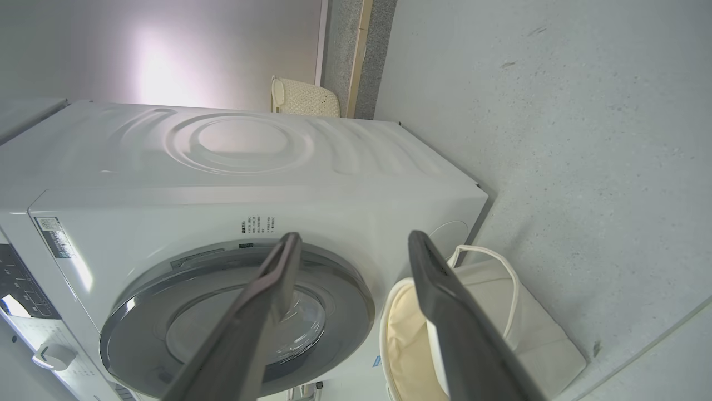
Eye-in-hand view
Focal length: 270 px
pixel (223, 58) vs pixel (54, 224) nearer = pixel (54, 224)
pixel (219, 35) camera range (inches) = 43.3
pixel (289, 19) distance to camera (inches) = 45.3
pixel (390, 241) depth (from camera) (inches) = 19.0
